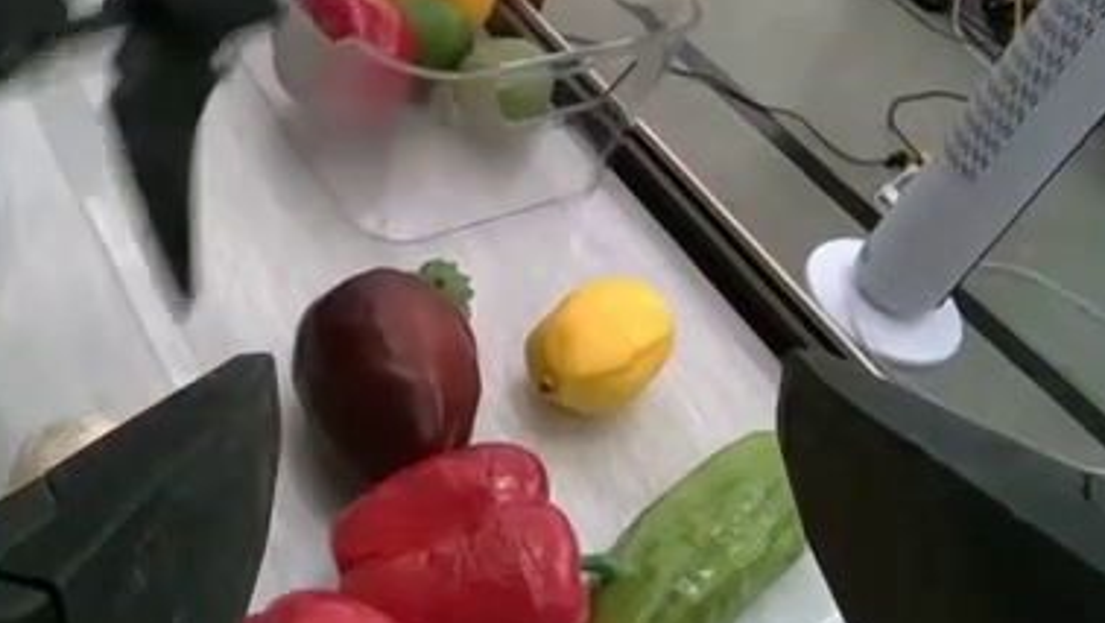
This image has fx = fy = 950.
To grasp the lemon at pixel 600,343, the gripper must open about 6.5 cm.
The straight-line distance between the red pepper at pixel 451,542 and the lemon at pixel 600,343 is 11.9 cm.
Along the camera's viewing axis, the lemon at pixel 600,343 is 37.9 cm out.
